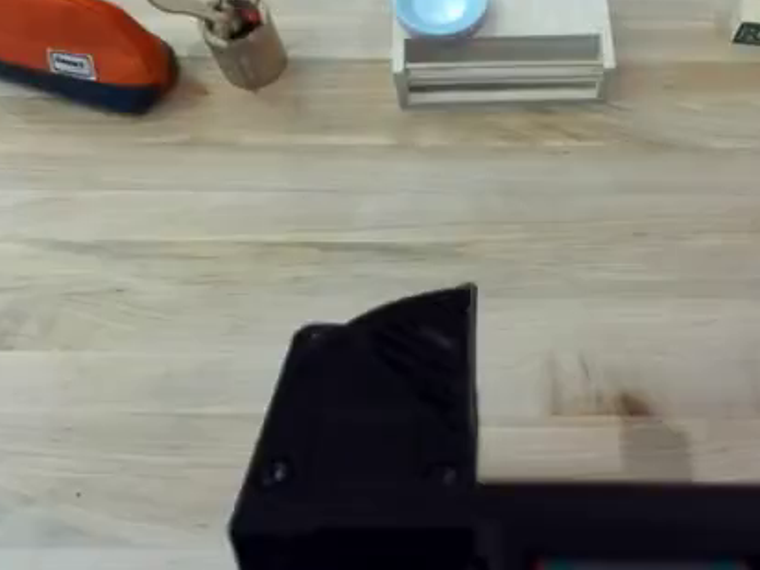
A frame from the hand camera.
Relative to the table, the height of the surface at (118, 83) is 3.1 cm.
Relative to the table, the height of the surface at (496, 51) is 4.4 cm.
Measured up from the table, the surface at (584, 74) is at 4.2 cm.
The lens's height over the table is 50.8 cm.
